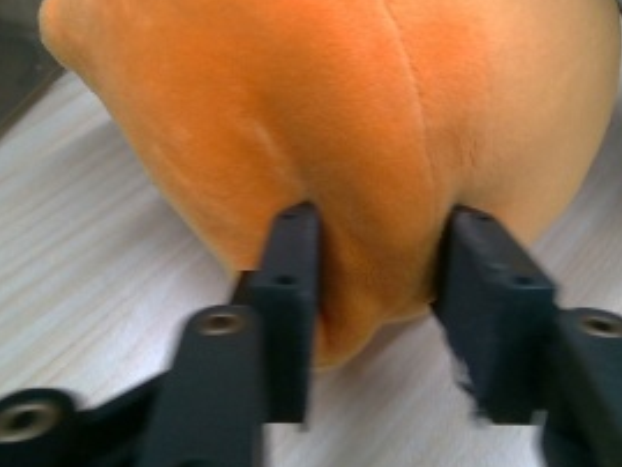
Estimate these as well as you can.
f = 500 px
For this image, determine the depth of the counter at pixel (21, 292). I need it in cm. Around 15.2 centimetres
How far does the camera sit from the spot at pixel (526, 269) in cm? Around 7.5 centimetres
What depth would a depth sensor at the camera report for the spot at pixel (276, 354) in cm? Around 7.7 centimetres
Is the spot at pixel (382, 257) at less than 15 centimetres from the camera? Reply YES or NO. YES
